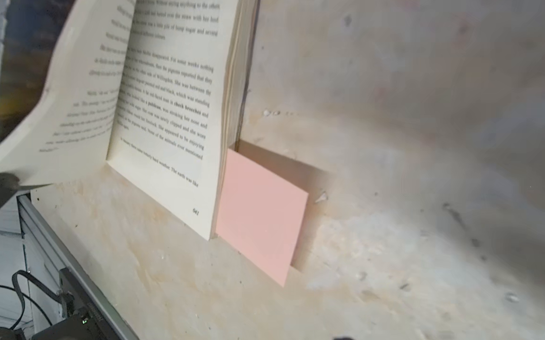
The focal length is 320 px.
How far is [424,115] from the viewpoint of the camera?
0.128 m

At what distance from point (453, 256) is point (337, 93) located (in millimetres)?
70

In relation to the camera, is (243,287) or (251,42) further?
(243,287)

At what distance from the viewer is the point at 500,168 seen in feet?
0.395

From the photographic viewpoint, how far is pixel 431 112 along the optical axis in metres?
0.127

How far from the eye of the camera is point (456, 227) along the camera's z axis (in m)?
0.131

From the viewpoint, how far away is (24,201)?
0.462 m

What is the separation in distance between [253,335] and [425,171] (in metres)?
0.138

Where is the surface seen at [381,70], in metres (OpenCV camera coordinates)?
(0.040, -0.035, 0.133)

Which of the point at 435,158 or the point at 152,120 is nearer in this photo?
the point at 435,158

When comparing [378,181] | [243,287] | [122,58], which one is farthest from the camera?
[243,287]

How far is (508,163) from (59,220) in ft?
1.480

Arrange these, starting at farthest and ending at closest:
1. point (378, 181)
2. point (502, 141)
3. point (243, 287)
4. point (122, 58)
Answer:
point (243, 287), point (122, 58), point (378, 181), point (502, 141)

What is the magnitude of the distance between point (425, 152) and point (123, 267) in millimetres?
275

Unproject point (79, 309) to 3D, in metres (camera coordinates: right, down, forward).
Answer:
(-0.231, 0.158, 0.348)

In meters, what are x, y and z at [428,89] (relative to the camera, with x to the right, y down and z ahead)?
(0.052, -0.027, 0.126)

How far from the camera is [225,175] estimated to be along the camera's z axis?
0.190m

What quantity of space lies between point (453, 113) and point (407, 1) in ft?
0.131

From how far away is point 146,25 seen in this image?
206 mm

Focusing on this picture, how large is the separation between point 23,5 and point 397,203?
16.7 cm

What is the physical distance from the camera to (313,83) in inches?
5.84

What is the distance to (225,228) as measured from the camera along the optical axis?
0.199 meters

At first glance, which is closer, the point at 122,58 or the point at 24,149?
the point at 24,149
